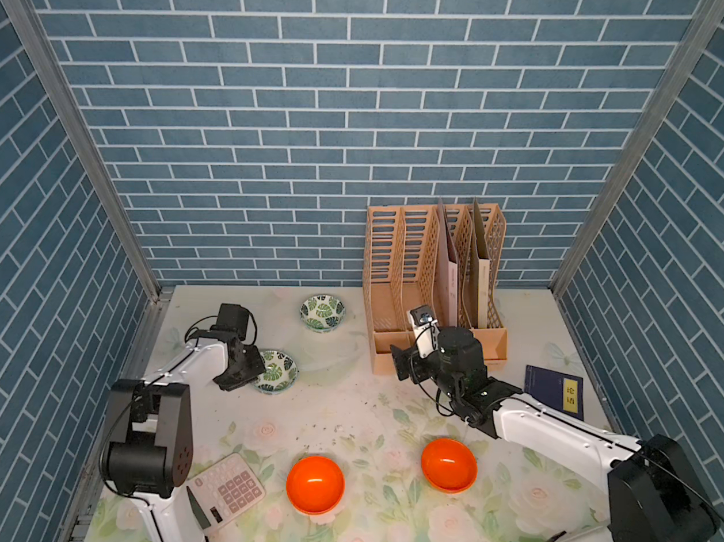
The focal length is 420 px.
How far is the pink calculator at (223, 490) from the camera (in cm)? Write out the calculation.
Endpoints: (209, 468), (237, 511)
Real size ≈ 10.5 cm
Size in the image = √((237 - 209)² + (511 - 468)²) = 51 px
Depth = focal length × real size / size in the image = 420 × 10.5 / 51 = 86.5 cm
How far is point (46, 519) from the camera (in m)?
0.82
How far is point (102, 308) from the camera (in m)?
1.01
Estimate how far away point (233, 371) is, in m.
0.82
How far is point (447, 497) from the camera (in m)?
0.86
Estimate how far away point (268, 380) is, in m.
1.02
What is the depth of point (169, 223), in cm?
109.6
